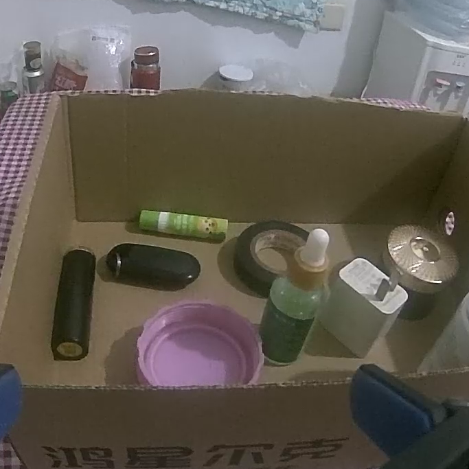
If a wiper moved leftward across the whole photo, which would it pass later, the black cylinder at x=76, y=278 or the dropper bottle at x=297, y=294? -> the black cylinder
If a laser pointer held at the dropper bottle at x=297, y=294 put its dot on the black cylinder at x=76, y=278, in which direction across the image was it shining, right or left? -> left
